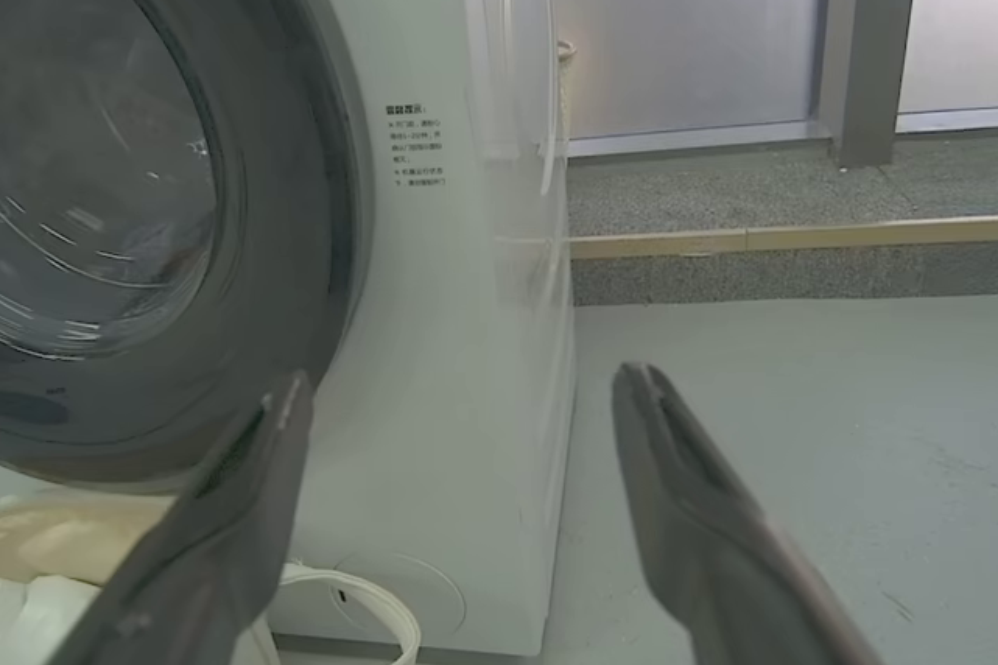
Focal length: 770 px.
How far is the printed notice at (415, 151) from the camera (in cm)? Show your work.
Real size: about 4.7 cm
Edges: (412, 103), (418, 185)
Size in the image = sqrt((418 - 412)^2 + (185 - 103)^2) = 82 px
Depth = focal length * real size / size in the image = 770 * 4.7 / 82 = 44.1 cm
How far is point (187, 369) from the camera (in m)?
0.515
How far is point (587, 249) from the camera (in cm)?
118.8
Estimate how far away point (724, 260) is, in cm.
116.5
